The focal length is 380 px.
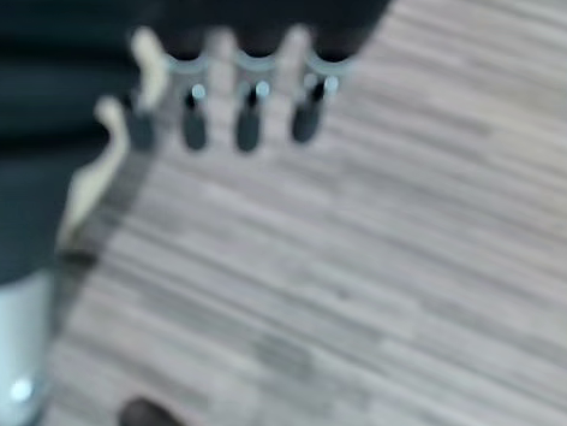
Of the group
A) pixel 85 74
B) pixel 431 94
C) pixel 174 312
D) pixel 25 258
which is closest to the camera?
pixel 85 74

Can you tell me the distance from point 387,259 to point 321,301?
5.72 inches

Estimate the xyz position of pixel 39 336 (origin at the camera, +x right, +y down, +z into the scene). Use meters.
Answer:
(-0.142, 0.072, 0.205)

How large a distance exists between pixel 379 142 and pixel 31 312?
71.6cm

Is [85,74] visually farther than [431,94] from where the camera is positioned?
No

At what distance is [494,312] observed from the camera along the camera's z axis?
71.8 cm

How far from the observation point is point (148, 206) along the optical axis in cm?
68.9

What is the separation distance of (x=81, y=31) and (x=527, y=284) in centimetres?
83.1

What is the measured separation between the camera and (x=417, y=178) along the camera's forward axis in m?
0.781

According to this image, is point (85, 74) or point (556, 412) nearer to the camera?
point (85, 74)

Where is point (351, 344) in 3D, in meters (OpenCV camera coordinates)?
(0.111, 0.221, 0.665)

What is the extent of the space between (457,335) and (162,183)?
0.584 meters

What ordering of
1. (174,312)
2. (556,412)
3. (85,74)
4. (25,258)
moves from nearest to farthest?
1. (85,74)
2. (25,258)
3. (174,312)
4. (556,412)

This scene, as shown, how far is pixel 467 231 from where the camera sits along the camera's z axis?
0.759 m

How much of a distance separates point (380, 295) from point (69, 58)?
0.677 meters

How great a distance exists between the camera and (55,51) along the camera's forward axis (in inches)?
3.35

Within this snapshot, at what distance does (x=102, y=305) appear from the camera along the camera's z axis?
623 mm

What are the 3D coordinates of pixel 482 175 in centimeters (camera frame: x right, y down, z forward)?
(37.9, -7.4, 80.2)

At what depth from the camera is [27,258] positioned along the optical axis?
5.78 inches

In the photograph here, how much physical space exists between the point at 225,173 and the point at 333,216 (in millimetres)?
221

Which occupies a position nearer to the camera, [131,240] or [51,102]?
[51,102]

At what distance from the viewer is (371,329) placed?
26.70 inches

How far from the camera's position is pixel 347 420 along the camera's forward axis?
0.628m
